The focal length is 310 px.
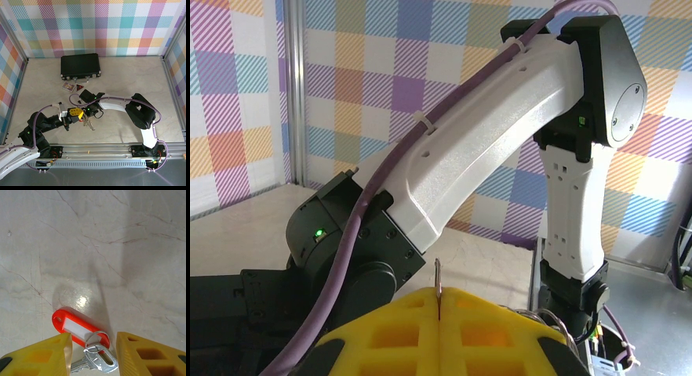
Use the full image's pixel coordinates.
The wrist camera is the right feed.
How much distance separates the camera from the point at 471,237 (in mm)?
748

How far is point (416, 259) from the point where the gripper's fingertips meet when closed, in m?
0.10

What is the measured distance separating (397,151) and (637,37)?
64.8 centimetres

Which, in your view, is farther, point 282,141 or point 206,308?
point 282,141

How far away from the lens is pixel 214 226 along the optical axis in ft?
2.12

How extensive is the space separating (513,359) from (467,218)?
79.1 cm

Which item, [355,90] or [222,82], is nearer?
[222,82]

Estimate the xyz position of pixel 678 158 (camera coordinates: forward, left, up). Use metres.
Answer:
(0.639, -0.507, 0.064)

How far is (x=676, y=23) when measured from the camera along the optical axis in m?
0.58

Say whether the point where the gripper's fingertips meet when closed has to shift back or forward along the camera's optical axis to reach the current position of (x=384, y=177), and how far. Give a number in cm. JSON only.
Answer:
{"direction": "forward", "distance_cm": 9.5}

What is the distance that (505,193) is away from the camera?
0.79 metres

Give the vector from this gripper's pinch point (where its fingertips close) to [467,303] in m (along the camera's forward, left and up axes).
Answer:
(-0.013, -0.007, 0.006)

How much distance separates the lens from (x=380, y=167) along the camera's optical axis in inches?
7.43

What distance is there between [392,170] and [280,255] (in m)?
0.50

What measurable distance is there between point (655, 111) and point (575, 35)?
0.54m

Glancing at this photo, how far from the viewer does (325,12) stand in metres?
0.80

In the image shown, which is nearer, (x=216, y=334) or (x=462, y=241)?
(x=216, y=334)

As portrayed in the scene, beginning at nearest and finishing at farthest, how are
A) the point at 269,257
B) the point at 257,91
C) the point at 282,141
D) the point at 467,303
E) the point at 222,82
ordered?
the point at 467,303 < the point at 269,257 < the point at 222,82 < the point at 257,91 < the point at 282,141

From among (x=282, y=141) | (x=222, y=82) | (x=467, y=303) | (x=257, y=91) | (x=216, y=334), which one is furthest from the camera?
(x=282, y=141)

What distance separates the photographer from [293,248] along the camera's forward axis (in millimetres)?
199

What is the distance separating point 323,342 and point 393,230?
0.12 meters

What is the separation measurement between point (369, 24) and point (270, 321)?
78.0 centimetres

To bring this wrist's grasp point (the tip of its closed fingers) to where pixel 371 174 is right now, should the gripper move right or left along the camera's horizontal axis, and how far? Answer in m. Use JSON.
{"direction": "left", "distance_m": 0.043}

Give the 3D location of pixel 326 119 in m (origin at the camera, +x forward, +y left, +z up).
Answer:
(0.898, 0.323, 0.204)

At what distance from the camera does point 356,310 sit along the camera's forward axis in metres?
0.17

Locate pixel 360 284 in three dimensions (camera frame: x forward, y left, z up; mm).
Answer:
(164, 40, -51)

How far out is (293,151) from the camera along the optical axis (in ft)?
3.06
